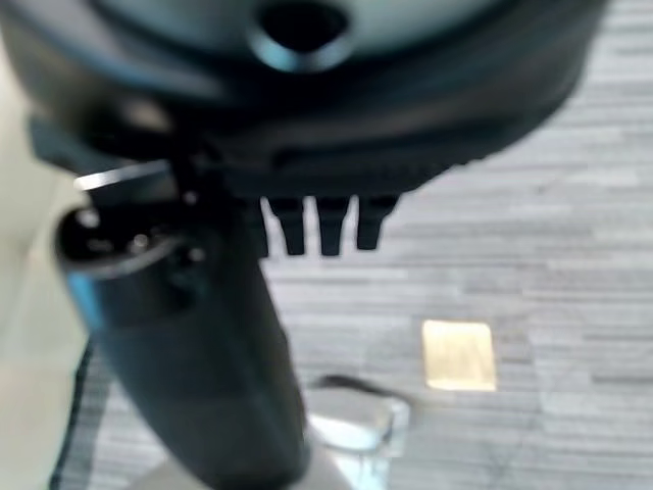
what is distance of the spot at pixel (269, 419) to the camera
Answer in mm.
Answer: 85 mm.
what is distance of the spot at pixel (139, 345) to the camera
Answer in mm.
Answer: 59 mm.
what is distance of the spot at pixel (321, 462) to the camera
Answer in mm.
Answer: 122 mm.
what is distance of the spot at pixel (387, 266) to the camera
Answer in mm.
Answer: 655 mm.
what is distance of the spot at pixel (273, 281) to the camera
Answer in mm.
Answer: 696 mm.
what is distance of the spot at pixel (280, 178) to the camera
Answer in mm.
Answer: 63 mm.
